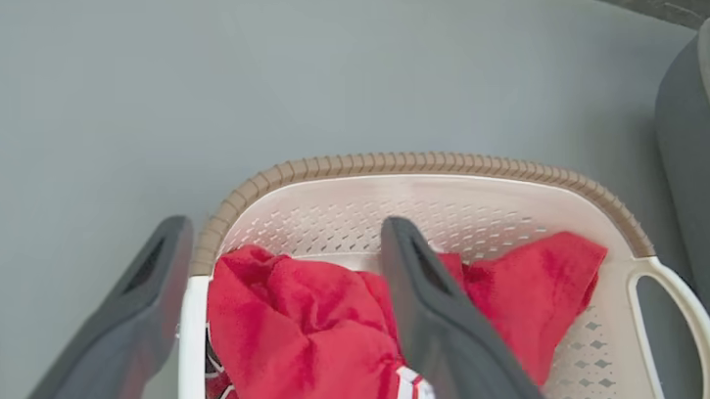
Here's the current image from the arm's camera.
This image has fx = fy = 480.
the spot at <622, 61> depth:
0.628 m
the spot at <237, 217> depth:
0.212 m
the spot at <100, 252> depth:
0.304 m
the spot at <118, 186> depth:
0.322 m
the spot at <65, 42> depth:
0.334 m
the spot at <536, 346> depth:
0.334 m
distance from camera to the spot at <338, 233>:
0.315 m
